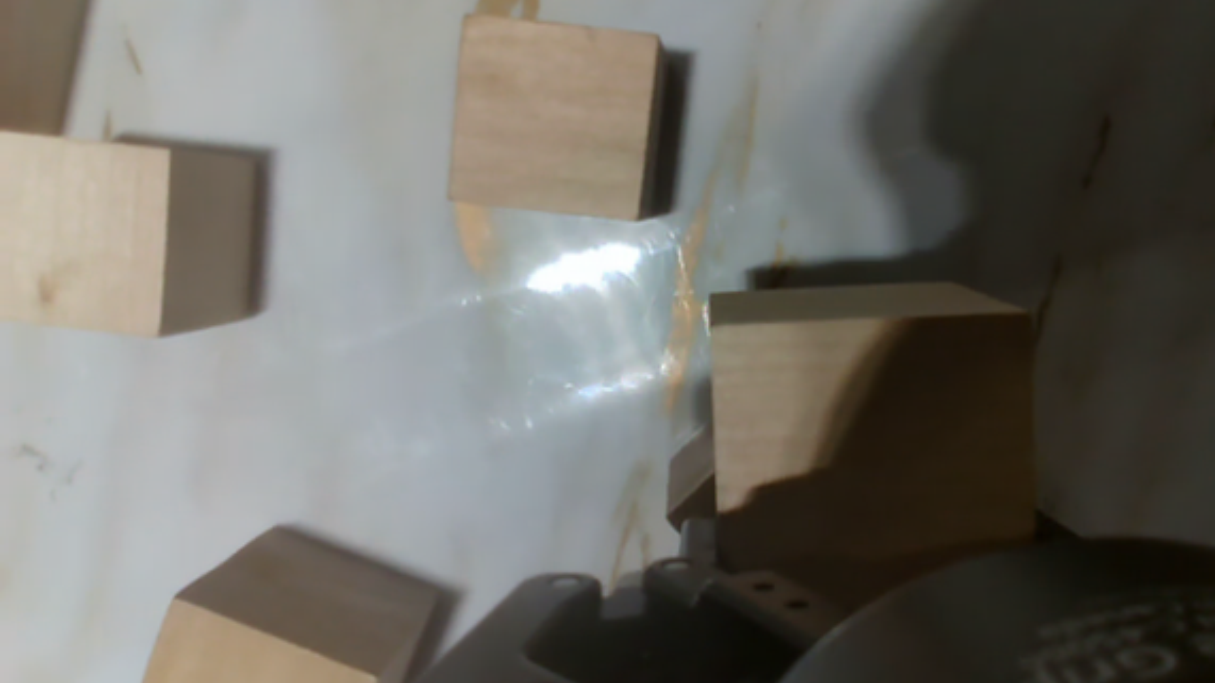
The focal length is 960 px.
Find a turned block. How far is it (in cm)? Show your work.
Position in the image: (124, 213)
Opposite edges: (116, 331), (131, 146)
Size in pixels = √((131 - 116)² + (331 - 146)²) = 186 px
Physical size ≈ 4.9 cm
Distance = focal length · physical size / size in pixels = 960 · 4.9 / 186 = 25.3 cm
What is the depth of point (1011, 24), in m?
0.290
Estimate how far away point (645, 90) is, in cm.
24.6
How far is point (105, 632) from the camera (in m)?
0.314
